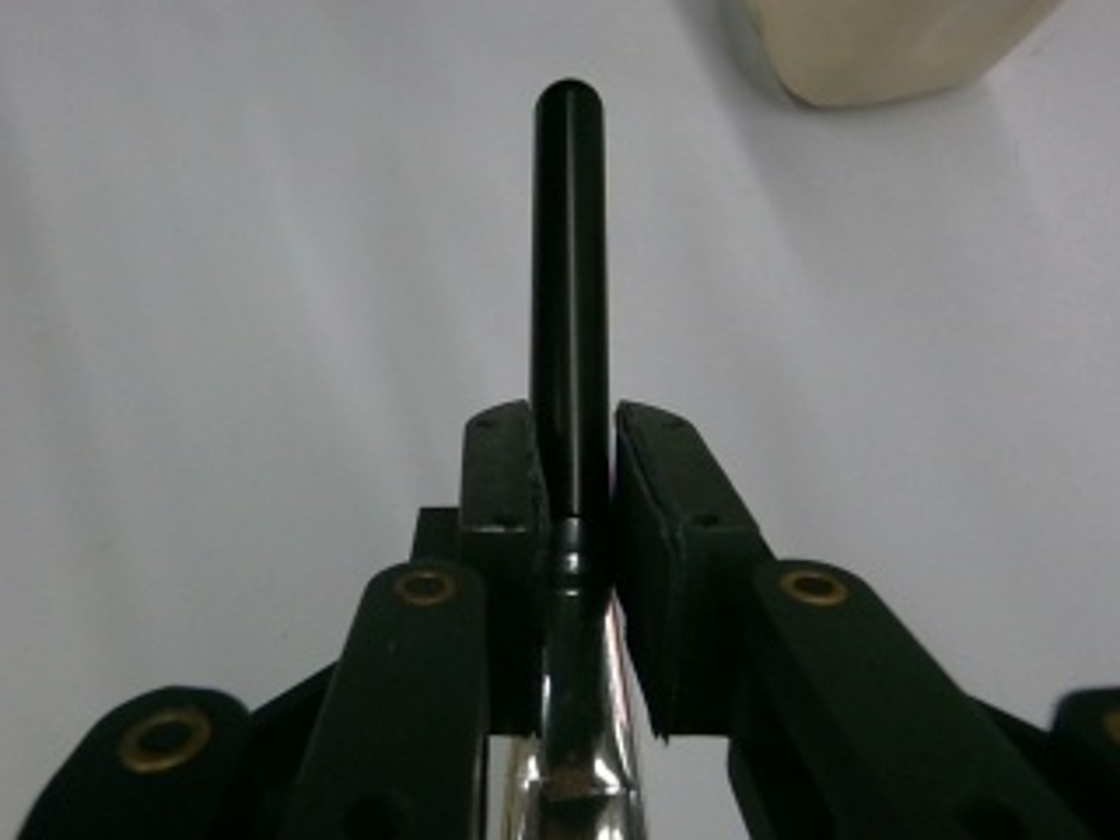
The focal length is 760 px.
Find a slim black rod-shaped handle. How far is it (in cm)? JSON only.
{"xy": [565, 386], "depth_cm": 9.1}
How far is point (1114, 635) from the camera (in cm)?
21.0
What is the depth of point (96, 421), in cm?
20.6
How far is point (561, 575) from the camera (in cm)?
8.9
